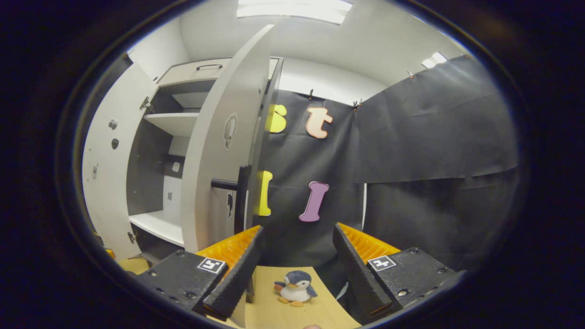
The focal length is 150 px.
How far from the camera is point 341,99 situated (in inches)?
44.53

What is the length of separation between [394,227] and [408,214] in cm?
12.3

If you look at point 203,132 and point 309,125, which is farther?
point 309,125

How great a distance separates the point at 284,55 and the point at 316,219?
198.0 cm

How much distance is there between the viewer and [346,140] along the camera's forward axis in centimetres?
104.0

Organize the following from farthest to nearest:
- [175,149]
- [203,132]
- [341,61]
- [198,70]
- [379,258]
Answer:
[341,61], [175,149], [198,70], [203,132], [379,258]

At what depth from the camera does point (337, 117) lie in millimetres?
1059

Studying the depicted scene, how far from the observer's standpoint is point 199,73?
1.205 feet

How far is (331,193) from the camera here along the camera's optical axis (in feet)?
3.28

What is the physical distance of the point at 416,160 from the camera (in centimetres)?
51.4

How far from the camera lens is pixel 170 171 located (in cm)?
55.0

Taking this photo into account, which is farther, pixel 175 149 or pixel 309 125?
pixel 309 125

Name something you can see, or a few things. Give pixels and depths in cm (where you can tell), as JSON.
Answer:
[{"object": "small penguin toy", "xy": [295, 287]}, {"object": "black cloth wall", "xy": [415, 150], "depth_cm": 52.2}]

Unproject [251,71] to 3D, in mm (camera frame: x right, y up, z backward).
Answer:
(-67, 170, -188)

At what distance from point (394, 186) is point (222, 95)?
0.84 metres

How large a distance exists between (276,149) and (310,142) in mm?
239

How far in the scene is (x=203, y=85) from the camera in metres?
0.41

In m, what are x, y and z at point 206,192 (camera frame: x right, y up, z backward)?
(-0.079, -0.029, -0.119)
